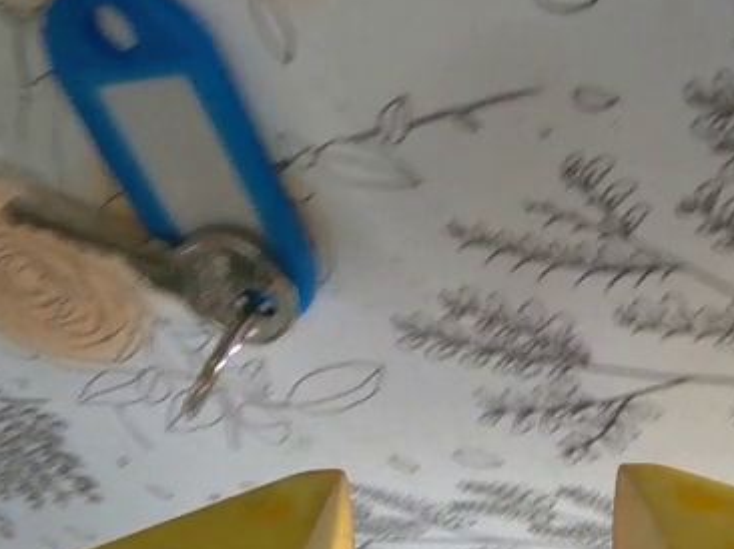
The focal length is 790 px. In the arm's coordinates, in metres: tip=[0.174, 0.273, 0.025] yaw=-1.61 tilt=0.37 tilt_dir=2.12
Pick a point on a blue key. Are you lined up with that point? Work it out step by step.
Blue key: at (179, 139)
Going straight down, the gripper lands at: (519, 402)
Offset right in the picture ≈ -0.040 m
Offset up in the picture ≈ 0.036 m
Picture right, in the arm's axes = (cos(yaw), sin(yaw)) = (cos(-1.61), sin(-1.61)) = (-0.039, -0.999)
Picture up, in the arm's axes = (-sin(yaw), cos(yaw)) = (0.999, -0.039)
Move = offset right * picture right + offset up * picture up = -0.040 * (-0.039, -0.999) + 0.036 * (0.999, -0.039) = (0.038, 0.039) m
Goal = tip + move = (0.174, 0.273) + (0.038, 0.039) = (0.212, 0.312) m
Length of the move = sqrt(0.038^2 + 0.039^2) = 0.054 m
Lined up (within 0.02 m)? 0.054 >= 0.02, so no
